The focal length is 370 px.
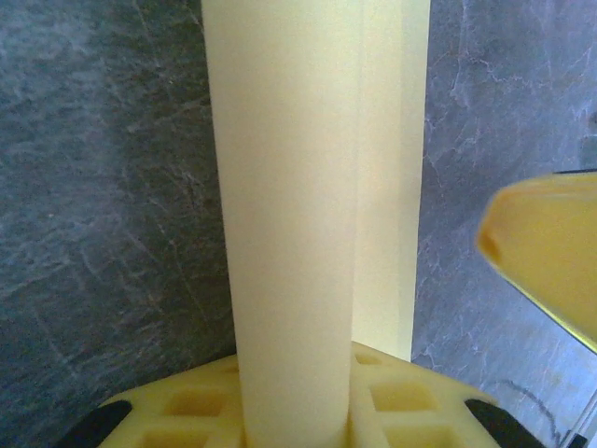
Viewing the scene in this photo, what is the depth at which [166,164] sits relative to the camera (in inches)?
2.70

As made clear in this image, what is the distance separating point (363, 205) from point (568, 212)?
0.048 m

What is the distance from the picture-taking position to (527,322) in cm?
22.5

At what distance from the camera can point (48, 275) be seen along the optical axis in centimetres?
6.0

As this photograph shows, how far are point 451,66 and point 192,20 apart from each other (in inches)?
3.56

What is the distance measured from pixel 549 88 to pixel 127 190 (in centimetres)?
19.8

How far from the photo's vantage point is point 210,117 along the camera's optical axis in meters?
0.073

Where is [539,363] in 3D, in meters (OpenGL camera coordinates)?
(0.177, -0.100, -0.262)

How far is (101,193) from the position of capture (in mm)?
63

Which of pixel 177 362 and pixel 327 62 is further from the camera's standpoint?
pixel 177 362

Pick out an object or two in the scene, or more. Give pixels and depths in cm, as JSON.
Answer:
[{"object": "table", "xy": [93, 187], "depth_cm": 6.2}]

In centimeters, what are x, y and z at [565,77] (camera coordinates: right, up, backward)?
(13.9, 7.5, -18.6)

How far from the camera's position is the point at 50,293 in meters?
0.061

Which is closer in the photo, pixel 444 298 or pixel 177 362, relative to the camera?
pixel 177 362

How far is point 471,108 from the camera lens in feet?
0.438

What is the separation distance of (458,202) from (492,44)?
5.9 cm

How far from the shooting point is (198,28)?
67 millimetres

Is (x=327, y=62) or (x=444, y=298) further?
(x=444, y=298)
